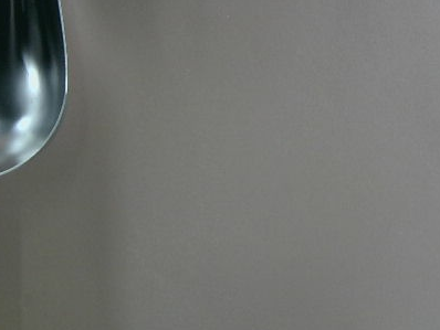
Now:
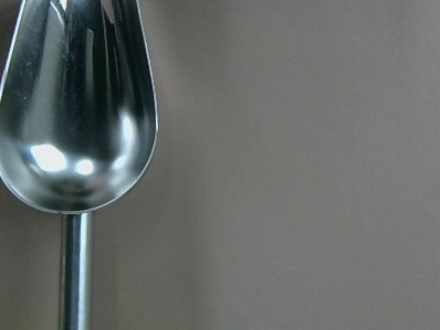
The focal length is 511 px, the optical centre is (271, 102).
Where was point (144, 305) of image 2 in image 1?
[50, 272]
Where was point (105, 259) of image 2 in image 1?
[7, 223]
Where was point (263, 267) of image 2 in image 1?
[183, 239]
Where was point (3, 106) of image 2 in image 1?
out of view
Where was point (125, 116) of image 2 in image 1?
[31, 67]
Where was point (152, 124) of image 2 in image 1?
[61, 78]
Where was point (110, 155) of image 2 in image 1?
[12, 112]
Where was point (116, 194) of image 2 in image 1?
[18, 161]
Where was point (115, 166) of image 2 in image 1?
[18, 126]
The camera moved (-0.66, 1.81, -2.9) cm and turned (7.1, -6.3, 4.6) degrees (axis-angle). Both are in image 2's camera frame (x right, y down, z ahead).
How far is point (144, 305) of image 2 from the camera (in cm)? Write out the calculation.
In image 1: (50, 272)
Lens distortion: small
Without the rotation = (50, 272) rotated by (-7.1, 6.3, -4.6) degrees = (121, 353)
Shift in y = 353 - 305 = 48 px
Pixels from centre = 353 - 102 = 251 px
Depth = (focal length · move down - pixels from centre · move ahead) / shift = (511 · 1.81 - 251 · (-2.9)) / 48 = (924.91 - (-727.9)) / 48 = 1652.81 / 48 = 34.4 cm
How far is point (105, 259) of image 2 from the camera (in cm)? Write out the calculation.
In image 1: (7, 223)
Lens distortion: small
Without the rotation = (7, 223) rotated by (-7.1, 6.3, -4.6) degrees = (79, 303)
Shift in y = 303 - 259 = 44 px
Pixels from centre = 303 - 102 = 201 px
Depth = (focal length · move down - pixels from centre · move ahead) / shift = (511 · 1.81 - 201 · (-2.9)) / 44 = (924.91 - (-582.9)) / 44 = 1507.81 / 44 = 34.3 cm
